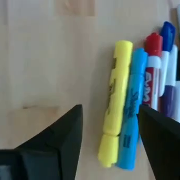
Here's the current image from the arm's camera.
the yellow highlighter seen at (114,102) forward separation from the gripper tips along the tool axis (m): 0.048
